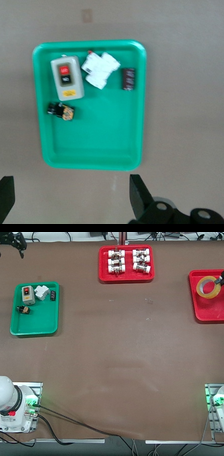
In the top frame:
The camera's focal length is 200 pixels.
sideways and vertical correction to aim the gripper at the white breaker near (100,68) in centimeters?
4.4 right, then 12.0 up
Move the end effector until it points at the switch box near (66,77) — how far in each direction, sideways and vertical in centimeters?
3.2 left, then 9.9 up
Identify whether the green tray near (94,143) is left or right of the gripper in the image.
right
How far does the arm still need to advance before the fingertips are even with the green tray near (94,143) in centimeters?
36.6
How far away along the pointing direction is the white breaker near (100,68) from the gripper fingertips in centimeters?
29.0
